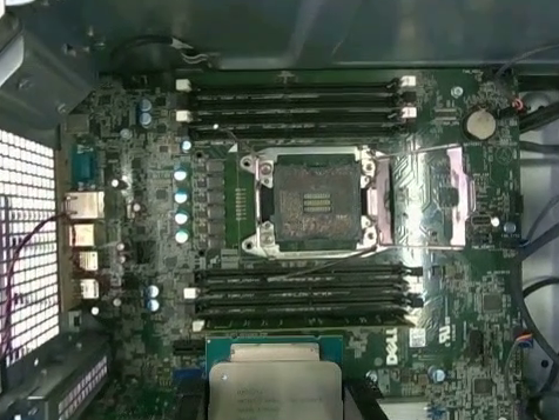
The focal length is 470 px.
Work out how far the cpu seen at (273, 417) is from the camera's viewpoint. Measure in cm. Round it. About 14 centimeters.
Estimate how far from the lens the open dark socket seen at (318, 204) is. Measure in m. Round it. About 0.32 meters.
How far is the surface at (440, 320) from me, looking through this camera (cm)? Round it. About 33 centimeters.
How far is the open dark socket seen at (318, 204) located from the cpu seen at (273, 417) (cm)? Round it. About 19 centimeters.
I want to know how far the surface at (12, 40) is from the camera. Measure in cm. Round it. About 18 centimeters.
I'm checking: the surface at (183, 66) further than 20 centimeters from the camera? Yes.
